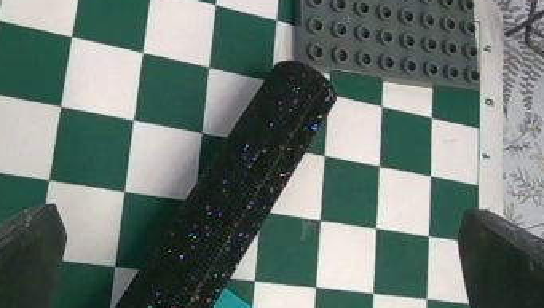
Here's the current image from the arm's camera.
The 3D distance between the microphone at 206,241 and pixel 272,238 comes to 6.1 centimetres.
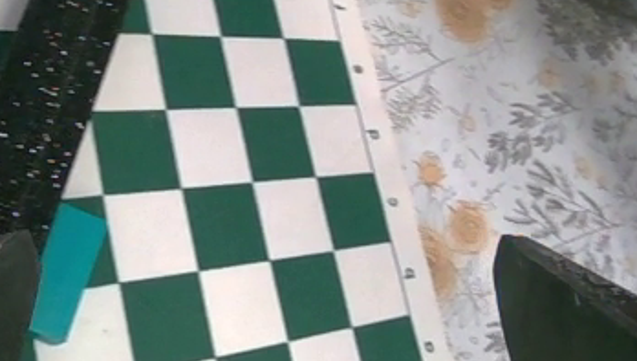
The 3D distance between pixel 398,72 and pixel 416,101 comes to 1.9 centimetres.
